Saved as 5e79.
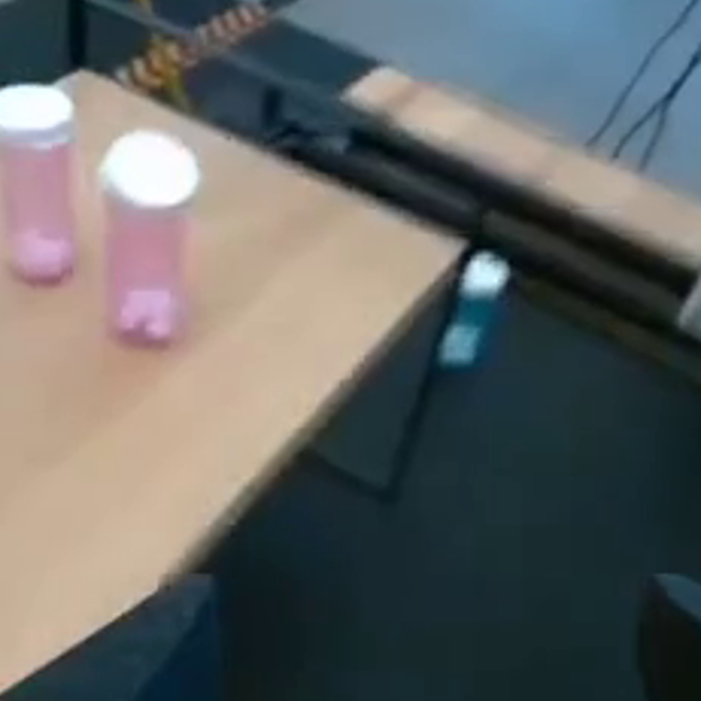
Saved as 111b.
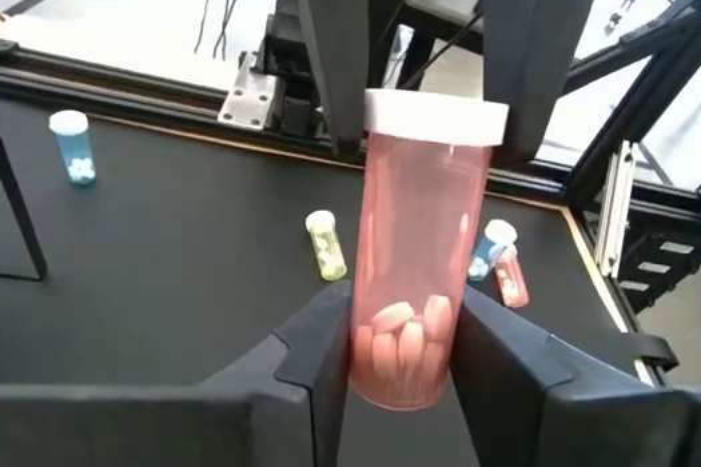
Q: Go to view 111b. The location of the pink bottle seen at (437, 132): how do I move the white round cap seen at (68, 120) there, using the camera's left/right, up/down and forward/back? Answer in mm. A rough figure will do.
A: Right: 252 mm; down: 76 mm; back: 286 mm.
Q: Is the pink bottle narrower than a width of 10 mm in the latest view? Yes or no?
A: No.
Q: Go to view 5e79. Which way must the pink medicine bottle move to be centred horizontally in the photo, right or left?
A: Right.
